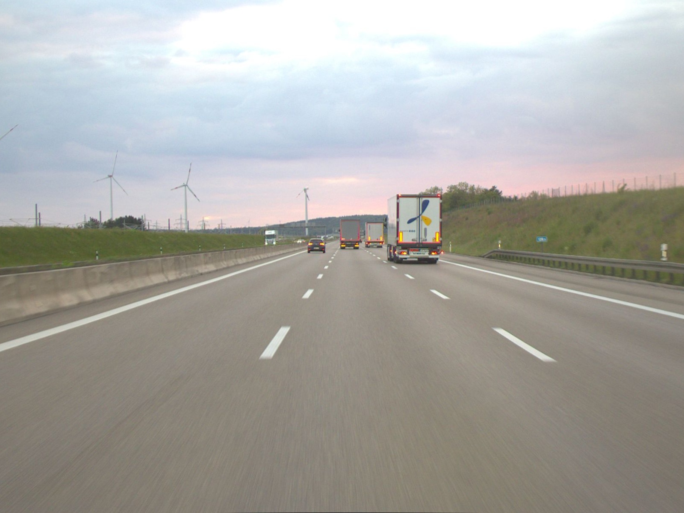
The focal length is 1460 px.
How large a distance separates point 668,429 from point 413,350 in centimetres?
796

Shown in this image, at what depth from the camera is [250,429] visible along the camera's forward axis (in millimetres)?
11575

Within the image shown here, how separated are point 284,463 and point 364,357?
8773 millimetres

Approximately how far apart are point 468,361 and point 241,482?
354 inches

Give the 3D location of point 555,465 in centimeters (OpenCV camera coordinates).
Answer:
(142, 138, 975)

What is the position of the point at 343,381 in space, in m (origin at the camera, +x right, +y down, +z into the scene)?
(0.02, 1.31, 15.36)

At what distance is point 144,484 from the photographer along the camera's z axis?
29.3 ft

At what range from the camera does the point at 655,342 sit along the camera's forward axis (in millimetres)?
21077

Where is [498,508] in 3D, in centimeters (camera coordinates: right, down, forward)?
(87, 139, 814)

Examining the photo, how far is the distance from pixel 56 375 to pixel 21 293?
1003 centimetres

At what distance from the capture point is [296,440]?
1087 centimetres

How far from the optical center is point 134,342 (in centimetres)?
2074

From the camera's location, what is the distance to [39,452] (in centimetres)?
1028

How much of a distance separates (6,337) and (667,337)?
990cm

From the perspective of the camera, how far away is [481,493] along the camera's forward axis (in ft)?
28.4

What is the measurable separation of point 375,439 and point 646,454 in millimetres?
1991

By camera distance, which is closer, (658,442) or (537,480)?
(537,480)

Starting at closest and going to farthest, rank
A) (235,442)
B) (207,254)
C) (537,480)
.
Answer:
(537,480) < (235,442) < (207,254)

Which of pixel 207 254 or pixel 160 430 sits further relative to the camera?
pixel 207 254

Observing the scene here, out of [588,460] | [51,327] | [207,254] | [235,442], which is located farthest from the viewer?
[207,254]

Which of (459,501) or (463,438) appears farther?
(463,438)

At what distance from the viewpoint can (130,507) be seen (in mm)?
8221

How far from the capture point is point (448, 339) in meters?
21.7
